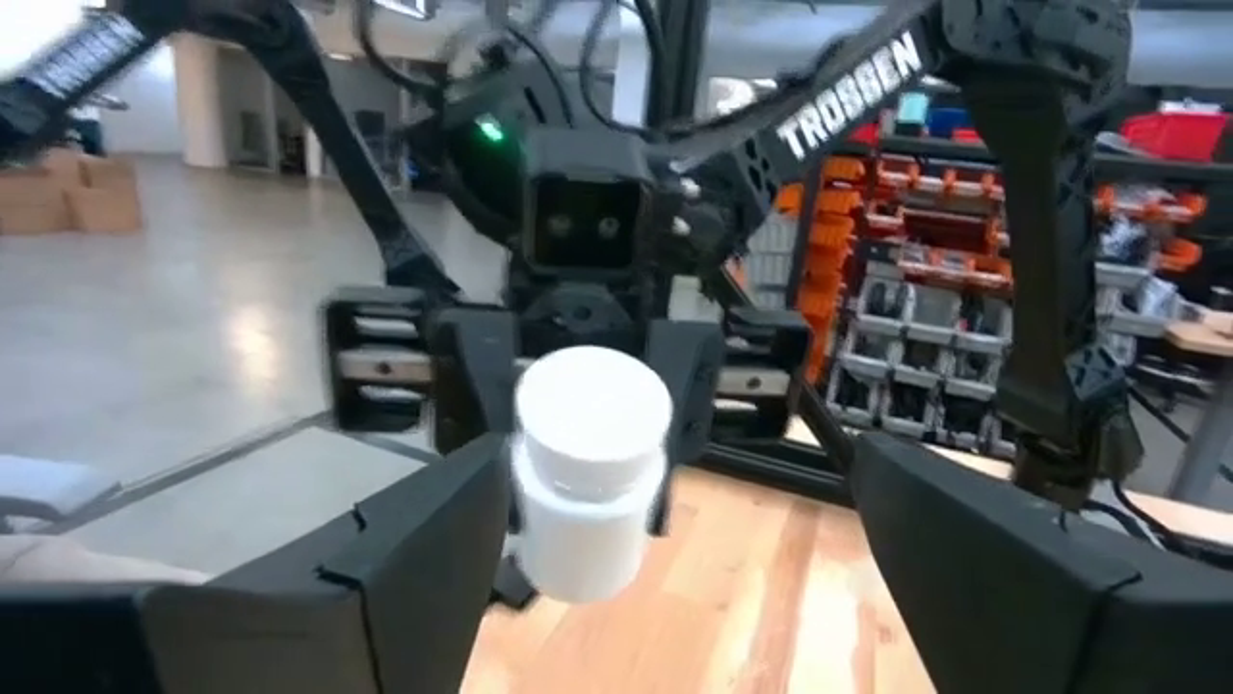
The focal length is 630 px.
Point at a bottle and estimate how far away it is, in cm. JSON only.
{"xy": [592, 401], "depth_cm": 15.1}
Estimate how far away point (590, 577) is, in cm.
16.6
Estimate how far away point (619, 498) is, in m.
0.149
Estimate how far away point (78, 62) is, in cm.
48.0
